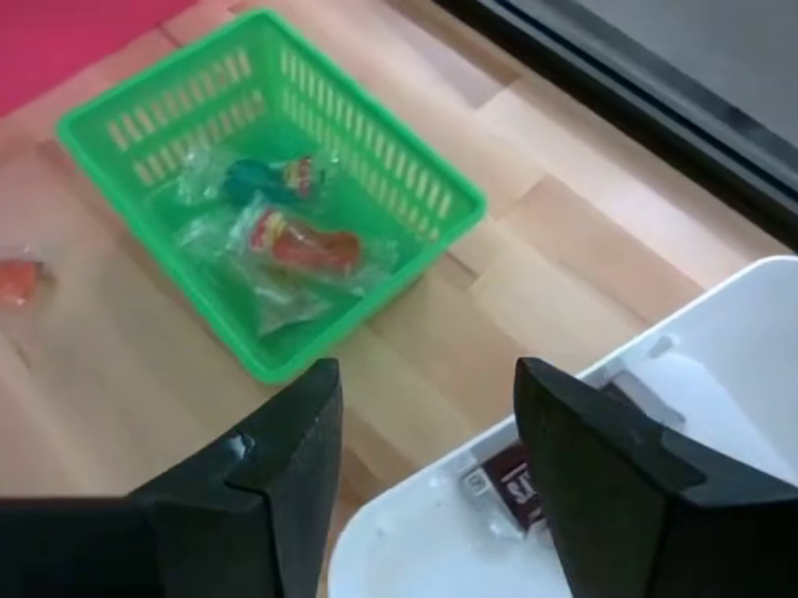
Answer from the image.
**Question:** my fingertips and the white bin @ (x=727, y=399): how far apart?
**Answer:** approx. 19.2 centimeters

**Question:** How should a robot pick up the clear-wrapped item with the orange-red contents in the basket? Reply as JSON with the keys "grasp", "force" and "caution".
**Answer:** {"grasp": "close the fingers across the middle, around the solid contents", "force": "gentle", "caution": "avoid pulling on the loose ends of the wrapper, which could slip or tear"}

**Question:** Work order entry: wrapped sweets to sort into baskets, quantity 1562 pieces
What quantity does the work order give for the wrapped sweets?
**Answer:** 1562 pieces

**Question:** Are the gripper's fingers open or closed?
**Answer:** The gripper is open, with a wide gap between its two black fingers.

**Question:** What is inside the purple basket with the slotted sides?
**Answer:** The basket with slotted sides is green, not purple, and it holds a few items in clear plastic wrappers.

